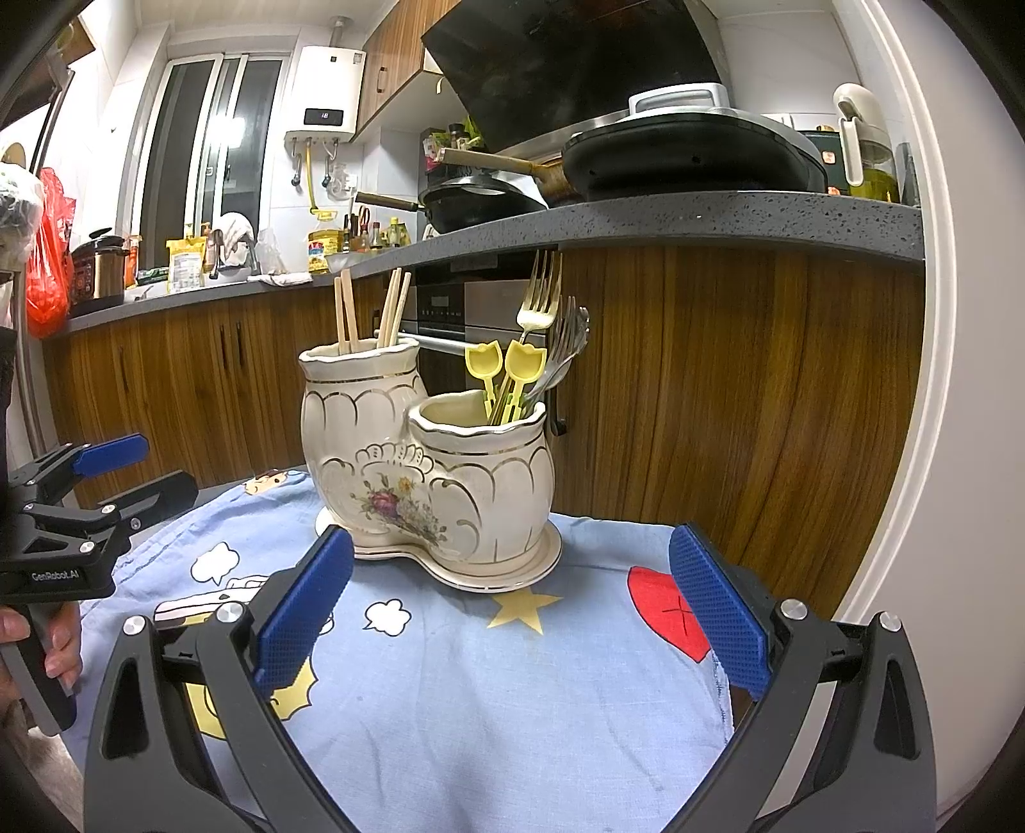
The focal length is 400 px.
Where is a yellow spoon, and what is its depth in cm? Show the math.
Position in the image: (482, 357)
Edges: (480, 344), (493, 406)
Size in pixels = sqrt((493 - 480)^2 + (406 - 344)^2) = 63 px
Actual size: about 4.3 cm
Distance = focal length * actual size / size in pixels = 400 * 4.3 / 63 = 27.3 cm
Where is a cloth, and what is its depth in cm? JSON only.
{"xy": [571, 701], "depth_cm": 15.9}
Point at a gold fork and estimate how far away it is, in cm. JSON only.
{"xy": [539, 307], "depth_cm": 27.3}
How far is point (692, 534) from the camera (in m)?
0.098
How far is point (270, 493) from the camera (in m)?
0.327
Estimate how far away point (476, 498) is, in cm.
20.3
